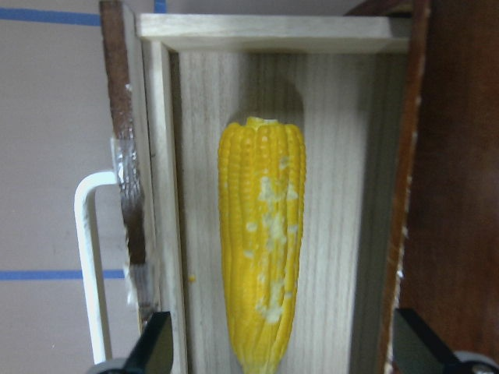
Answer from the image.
Input: camera view, up or down, to get the fingers pointed at the white bar handle at <86, 217>
Output: up
Input: I'd like the distance from the camera to the white bar handle at <86, 217>. (Unit: millimeters)
Output: 202
Input: Left of the end effector or right of it, where's the white bar handle at <86, 217>?
Output: left
